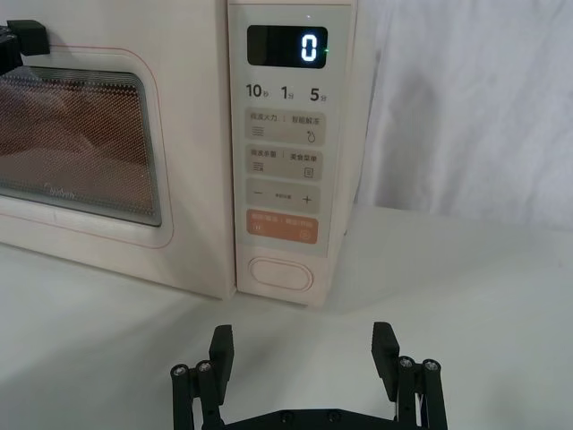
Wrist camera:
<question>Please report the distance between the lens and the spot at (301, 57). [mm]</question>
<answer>224 millimetres</answer>
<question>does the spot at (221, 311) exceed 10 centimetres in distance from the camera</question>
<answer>Yes</answer>
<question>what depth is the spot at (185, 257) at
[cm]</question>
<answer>33 centimetres</answer>
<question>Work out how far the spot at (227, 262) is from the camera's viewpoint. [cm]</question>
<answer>31 centimetres</answer>
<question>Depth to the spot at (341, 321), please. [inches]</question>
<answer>12 inches</answer>
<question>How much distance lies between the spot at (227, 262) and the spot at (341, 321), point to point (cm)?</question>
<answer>11 centimetres</answer>
